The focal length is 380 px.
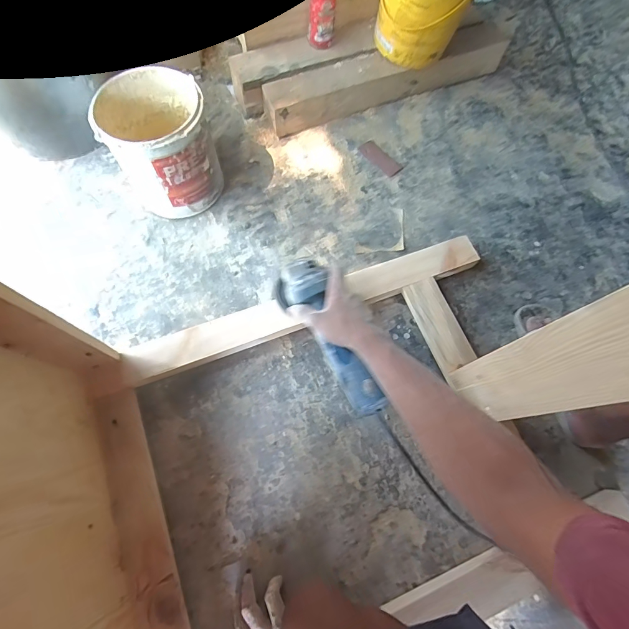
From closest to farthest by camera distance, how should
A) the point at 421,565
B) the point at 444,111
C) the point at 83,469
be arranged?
1. the point at 83,469
2. the point at 421,565
3. the point at 444,111

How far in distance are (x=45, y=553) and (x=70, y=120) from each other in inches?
28.66

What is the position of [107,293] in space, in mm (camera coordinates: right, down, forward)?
(-391, -39, 712)

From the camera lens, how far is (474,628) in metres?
0.42

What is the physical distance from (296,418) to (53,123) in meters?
0.73

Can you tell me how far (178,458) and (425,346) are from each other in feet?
1.51

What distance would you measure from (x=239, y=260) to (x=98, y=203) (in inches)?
12.80

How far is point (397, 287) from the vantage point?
0.70 metres

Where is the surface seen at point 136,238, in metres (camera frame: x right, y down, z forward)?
(-0.354, -0.151, 0.751)

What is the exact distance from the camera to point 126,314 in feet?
2.29

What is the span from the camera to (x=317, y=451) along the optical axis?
623mm

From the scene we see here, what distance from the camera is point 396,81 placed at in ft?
2.72

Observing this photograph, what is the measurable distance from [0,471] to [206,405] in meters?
0.29

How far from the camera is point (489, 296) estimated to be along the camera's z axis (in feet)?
2.44

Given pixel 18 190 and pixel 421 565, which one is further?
pixel 18 190

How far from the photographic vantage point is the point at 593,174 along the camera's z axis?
2.812 feet

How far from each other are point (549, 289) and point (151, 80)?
0.85 m

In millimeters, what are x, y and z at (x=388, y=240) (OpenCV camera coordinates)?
(151, -151, 769)

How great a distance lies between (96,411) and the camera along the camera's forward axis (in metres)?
0.58

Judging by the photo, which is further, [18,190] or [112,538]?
[18,190]

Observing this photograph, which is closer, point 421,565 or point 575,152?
point 421,565

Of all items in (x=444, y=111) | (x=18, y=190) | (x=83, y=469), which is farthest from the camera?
(x=444, y=111)

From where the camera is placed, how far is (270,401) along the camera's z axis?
65.0 centimetres
